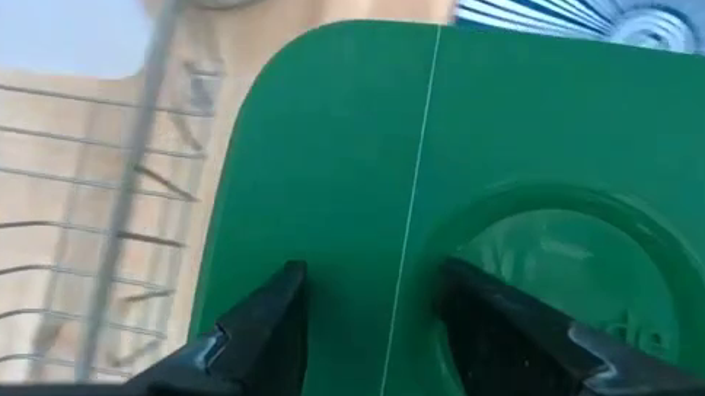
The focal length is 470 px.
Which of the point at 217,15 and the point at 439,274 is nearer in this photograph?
the point at 439,274

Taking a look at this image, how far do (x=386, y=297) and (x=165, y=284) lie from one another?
220 millimetres

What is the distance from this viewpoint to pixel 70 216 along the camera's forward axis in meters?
0.292

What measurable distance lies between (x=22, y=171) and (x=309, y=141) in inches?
10.76

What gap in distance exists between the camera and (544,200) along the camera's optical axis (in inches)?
4.45

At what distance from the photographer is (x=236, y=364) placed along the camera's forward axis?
6.1 centimetres

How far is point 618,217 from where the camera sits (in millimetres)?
113

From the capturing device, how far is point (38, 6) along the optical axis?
250 mm

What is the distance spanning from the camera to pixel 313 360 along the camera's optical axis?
0.106 meters

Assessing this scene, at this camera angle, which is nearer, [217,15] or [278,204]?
[278,204]

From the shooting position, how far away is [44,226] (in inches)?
11.46

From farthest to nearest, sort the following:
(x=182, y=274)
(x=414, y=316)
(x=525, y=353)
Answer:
(x=182, y=274) > (x=414, y=316) > (x=525, y=353)

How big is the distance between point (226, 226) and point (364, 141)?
0.126 feet

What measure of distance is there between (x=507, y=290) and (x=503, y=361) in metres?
0.015

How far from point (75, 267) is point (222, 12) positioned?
189 millimetres

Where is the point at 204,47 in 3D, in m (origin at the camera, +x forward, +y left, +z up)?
(0.307, 0.097, 0.098)

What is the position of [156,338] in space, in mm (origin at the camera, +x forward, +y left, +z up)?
(283, 121, -87)

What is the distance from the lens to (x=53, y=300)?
0.285 metres

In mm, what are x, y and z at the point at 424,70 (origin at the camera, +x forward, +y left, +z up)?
(116, -17, 31)

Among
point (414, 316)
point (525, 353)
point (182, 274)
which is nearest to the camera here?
point (525, 353)

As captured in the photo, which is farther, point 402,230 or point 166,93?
point 166,93

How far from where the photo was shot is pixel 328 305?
0.355 ft

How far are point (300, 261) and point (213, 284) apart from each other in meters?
0.022
